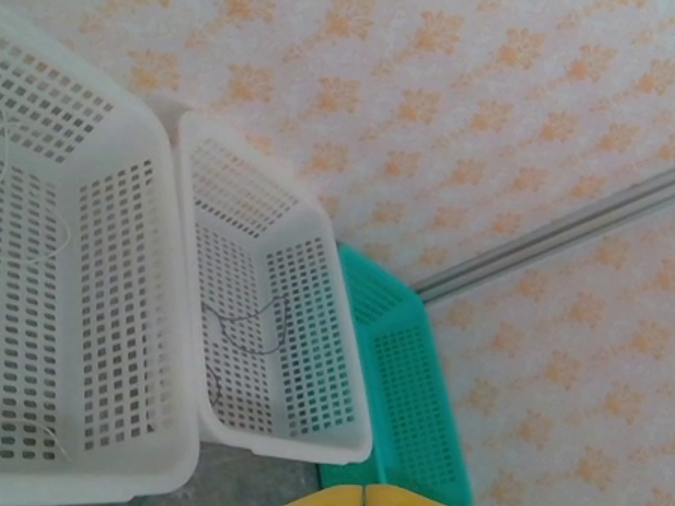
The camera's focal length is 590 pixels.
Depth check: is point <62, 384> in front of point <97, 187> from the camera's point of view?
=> Yes.
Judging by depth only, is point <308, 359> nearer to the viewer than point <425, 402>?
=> Yes.
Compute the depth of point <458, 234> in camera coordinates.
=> 35.3 in.
